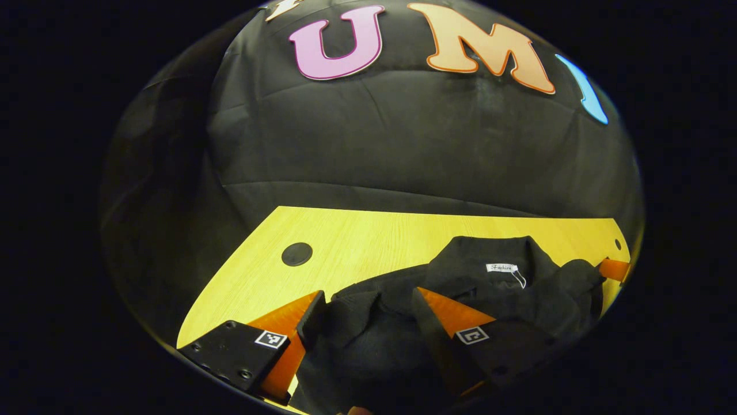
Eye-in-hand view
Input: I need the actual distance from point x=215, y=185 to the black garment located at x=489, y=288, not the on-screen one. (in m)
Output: distance from point x=215, y=185 to the black garment located at x=489, y=288 is roughly 0.838 m
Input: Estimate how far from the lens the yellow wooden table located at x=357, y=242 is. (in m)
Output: The yellow wooden table located at x=357, y=242 sits 0.266 m from the camera.
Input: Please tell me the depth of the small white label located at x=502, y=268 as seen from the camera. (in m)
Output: The estimated depth of the small white label located at x=502, y=268 from the camera is 0.176 m.
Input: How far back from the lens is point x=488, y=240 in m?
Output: Along the camera's viewing axis, point x=488, y=240 is 0.219 m out.
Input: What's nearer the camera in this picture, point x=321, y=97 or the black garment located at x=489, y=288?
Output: Point x=321, y=97 and the black garment located at x=489, y=288 differ in depth, and the closer of them is the black garment located at x=489, y=288.
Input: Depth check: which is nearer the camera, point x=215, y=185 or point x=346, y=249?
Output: Of point x=215, y=185 and point x=346, y=249, the shallower in depth is point x=346, y=249.
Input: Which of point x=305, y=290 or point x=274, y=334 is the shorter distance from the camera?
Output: In this photo, of point x=305, y=290 and point x=274, y=334, the one closer to the camera is point x=274, y=334.
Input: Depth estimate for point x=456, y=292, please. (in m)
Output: Relative to the camera, point x=456, y=292 sits at a depth of 0.163 m.
